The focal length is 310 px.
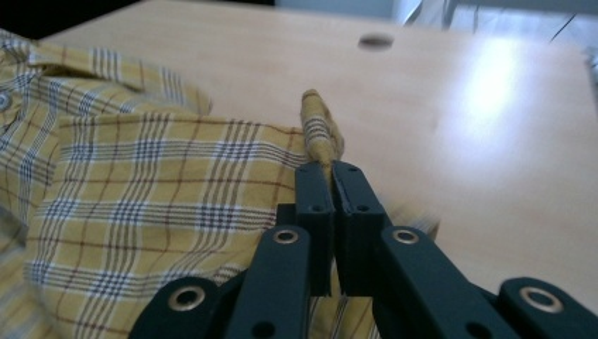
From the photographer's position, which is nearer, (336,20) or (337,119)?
(337,119)

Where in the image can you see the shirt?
(155, 177)

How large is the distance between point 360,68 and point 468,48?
15.6 centimetres

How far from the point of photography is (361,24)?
491 mm

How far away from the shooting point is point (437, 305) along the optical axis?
0.164 feet

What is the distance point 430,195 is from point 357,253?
180mm

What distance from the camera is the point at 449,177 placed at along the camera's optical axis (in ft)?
0.802

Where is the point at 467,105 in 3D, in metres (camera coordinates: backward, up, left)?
(-0.312, 0.065, -0.173)

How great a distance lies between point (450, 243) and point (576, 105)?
0.743 feet

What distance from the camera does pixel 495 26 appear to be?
1667mm

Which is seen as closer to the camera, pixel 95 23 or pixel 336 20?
pixel 336 20

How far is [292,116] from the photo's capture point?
1.007 ft

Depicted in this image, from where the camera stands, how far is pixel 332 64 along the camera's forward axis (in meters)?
0.393

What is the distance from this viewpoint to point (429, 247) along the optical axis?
0.066m

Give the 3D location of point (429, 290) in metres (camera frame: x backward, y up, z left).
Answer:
(-0.053, -0.021, -0.023)

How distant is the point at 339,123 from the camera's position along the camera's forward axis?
0.302 m

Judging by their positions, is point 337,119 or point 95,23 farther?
point 95,23

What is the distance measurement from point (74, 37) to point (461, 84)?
24.68 inches
